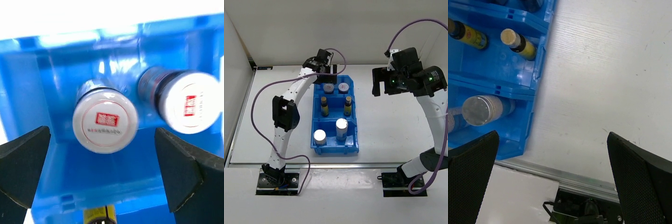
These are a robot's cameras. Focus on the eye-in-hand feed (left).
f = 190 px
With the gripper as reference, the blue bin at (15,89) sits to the left.
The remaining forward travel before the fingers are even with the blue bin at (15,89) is 0.035 metres.
